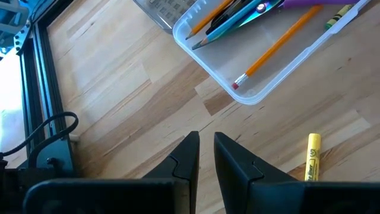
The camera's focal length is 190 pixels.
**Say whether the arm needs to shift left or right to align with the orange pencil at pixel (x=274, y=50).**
Right.

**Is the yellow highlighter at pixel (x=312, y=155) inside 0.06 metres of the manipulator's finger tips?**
No.

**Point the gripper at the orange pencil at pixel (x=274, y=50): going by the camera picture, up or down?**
Up.

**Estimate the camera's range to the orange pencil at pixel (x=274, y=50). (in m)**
Approx. 0.205 metres.

